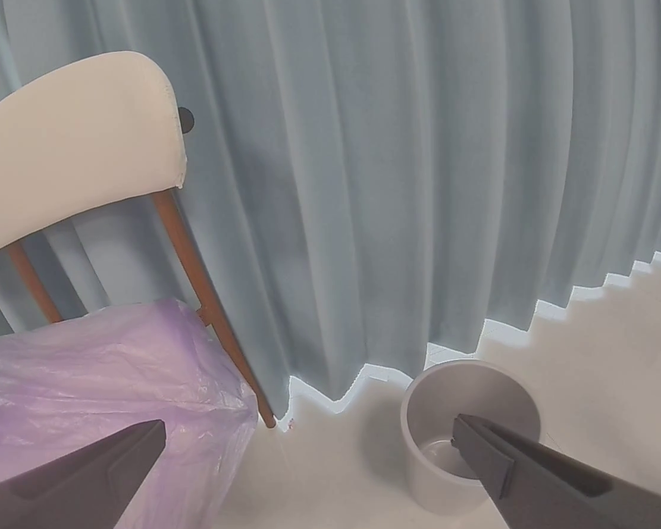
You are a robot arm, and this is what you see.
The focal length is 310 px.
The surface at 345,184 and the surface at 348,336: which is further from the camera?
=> The surface at 348,336.
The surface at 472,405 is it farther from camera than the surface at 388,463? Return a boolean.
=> False
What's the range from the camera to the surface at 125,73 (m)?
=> 0.255 m.
